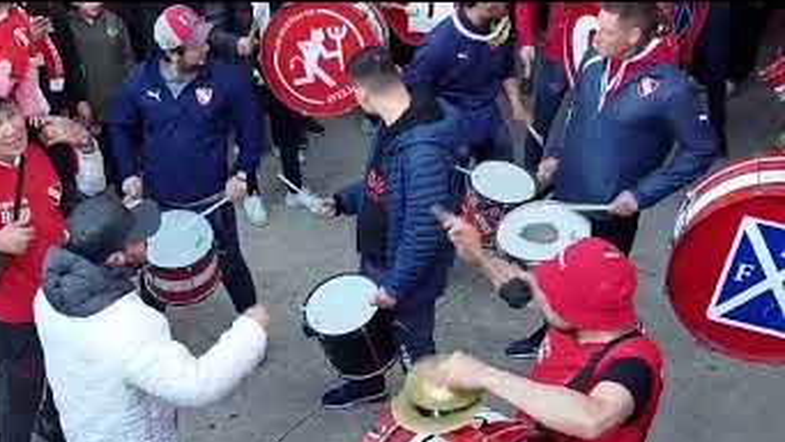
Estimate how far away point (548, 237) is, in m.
5.11
